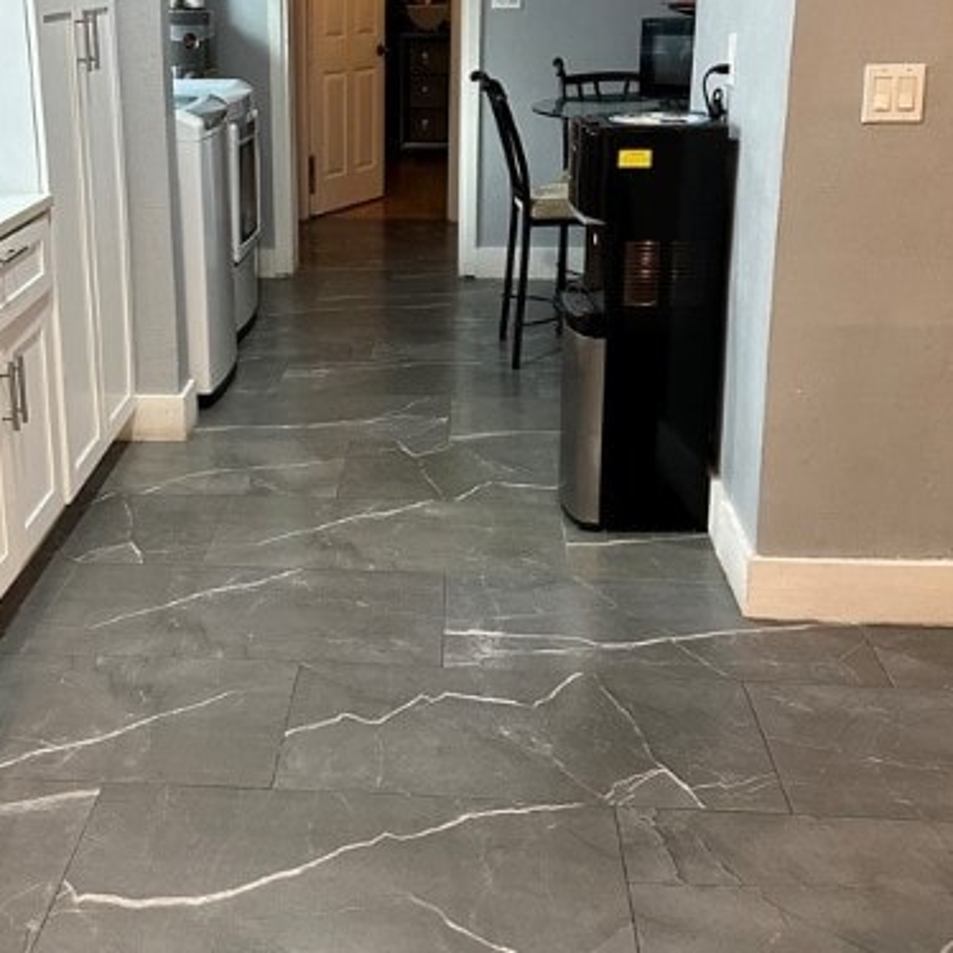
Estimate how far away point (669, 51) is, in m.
4.93
